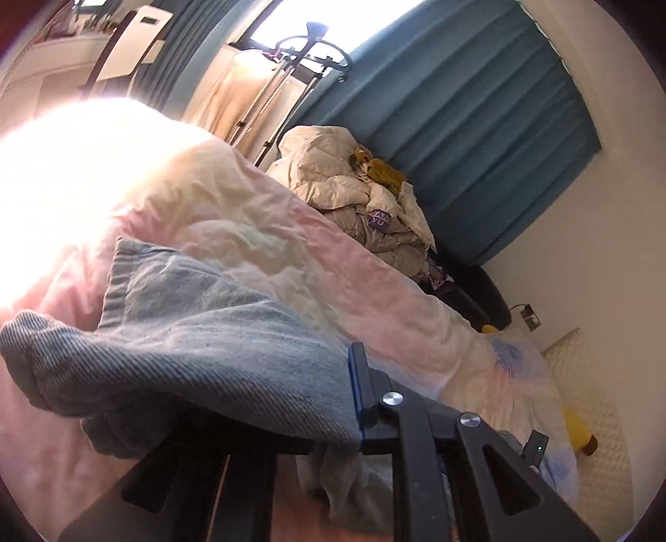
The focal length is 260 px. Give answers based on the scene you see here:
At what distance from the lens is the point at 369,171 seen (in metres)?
1.020

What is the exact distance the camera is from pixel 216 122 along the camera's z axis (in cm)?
95.9

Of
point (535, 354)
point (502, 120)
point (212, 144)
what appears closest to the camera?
point (212, 144)

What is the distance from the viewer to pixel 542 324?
1178mm

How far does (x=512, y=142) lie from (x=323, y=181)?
4.286 ft

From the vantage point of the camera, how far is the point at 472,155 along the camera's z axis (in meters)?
1.268

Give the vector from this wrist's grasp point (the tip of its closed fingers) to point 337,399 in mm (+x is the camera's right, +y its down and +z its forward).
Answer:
(2, 1, -56)

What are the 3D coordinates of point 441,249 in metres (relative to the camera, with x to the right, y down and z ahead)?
(0.789, -0.250, 1.712)

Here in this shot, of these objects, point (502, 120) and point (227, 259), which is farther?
point (502, 120)

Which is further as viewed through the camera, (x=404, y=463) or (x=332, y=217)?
(x=332, y=217)

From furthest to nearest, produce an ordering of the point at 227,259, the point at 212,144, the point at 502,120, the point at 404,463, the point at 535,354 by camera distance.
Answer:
the point at 502,120 → the point at 535,354 → the point at 212,144 → the point at 227,259 → the point at 404,463

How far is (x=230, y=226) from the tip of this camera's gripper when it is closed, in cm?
28.1

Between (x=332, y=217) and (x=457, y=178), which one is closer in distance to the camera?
(x=332, y=217)

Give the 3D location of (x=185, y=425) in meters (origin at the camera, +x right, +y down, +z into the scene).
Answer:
(-0.043, 0.042, 0.057)

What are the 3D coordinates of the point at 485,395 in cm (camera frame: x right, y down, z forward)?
(45.9, 33.2, 61.2)

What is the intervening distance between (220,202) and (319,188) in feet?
2.141

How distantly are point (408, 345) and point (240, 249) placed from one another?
35.9cm

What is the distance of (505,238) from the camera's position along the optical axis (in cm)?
164.1

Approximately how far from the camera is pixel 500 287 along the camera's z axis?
158.7cm

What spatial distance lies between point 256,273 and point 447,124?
145.7 centimetres

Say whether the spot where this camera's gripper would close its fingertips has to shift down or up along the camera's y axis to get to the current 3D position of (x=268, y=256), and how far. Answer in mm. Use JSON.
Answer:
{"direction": "up", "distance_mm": 77}

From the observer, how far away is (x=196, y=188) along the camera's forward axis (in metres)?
0.307

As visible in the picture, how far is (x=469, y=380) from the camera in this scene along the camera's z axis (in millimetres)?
602

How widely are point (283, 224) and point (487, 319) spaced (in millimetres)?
1242

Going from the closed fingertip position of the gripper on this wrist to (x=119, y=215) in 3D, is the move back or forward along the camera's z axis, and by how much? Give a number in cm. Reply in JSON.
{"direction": "forward", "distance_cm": 7.1}

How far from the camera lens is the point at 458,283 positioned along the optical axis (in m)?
1.785

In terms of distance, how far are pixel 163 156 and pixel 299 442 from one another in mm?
408
